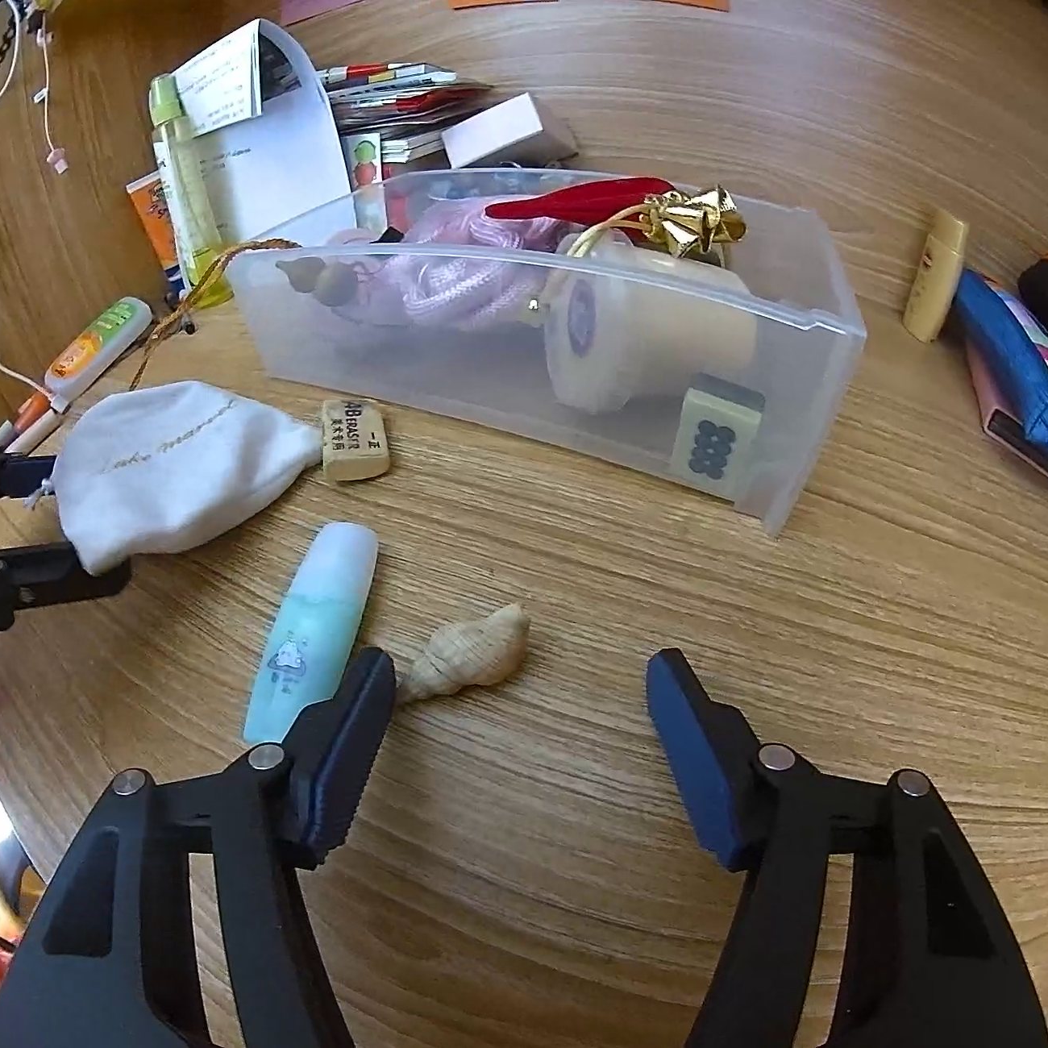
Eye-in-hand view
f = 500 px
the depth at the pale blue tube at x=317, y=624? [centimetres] 12.3 cm
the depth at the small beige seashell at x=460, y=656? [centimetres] 11.9 cm
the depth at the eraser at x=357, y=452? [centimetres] 17.0 cm
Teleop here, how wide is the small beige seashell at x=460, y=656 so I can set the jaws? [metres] 0.016 m
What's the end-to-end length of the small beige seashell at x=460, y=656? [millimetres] 32 mm
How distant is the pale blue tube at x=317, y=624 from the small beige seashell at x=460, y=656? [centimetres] 4.0 cm
